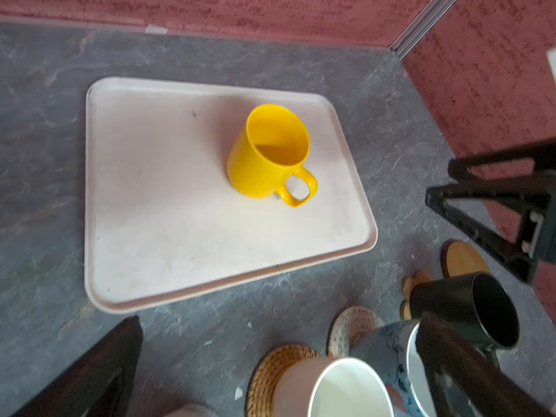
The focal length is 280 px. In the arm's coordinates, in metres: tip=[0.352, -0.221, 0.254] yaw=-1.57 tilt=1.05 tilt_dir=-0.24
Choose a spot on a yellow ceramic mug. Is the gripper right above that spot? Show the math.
Yellow ceramic mug: pixel (283, 150)
Spot straight below the gripper: (183, 343)
Gap right in the image ≈ 0.083 m
Gap up in the image ≈ 0.201 m
Image right, in the arm's axes = (cos(yaw), sin(yaw)) = (cos(-1.57), sin(-1.57)) = (0.001, -1.000)
Image up, in the arm's axes = (-sin(yaw), cos(yaw)) = (1.000, 0.001)
Move = gap right * image right + gap up * image up = 0.083 * (0.001, -1.000) + 0.201 * (1.000, 0.001) = (0.201, -0.083) m
Goal = tip + move = (0.352, -0.221) + (0.201, -0.083) = (0.553, -0.304) m
Length of the move = sqrt(0.201^2 + (-0.083)^2) = 0.217 m
Lined up (within 0.02 m)? 0.217 >= 0.02, so no
